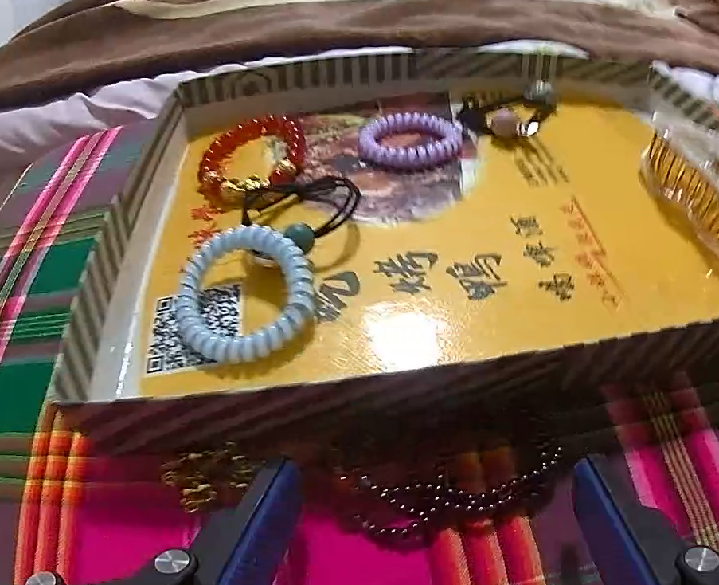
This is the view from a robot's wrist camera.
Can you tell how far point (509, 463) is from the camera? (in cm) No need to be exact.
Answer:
Close to 14 cm.
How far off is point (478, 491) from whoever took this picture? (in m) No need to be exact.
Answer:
Roughly 0.13 m from the viewpoint.
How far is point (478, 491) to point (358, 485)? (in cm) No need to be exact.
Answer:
It comes to 4 cm.
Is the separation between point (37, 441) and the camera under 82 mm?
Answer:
No.
